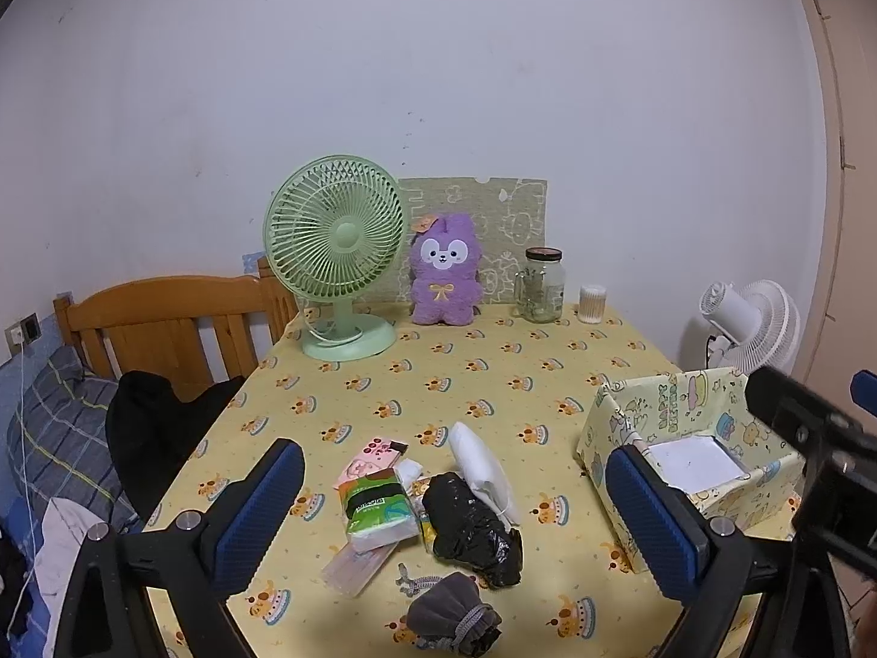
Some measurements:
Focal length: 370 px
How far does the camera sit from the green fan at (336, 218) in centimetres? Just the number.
47.9
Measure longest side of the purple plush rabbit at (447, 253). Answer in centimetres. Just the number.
22.0
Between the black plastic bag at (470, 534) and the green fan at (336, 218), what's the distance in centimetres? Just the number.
42.5
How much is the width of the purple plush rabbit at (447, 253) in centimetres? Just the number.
12.6
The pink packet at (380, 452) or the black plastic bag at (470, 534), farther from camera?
pink packet
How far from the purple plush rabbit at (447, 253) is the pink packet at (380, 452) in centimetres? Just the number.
43.5
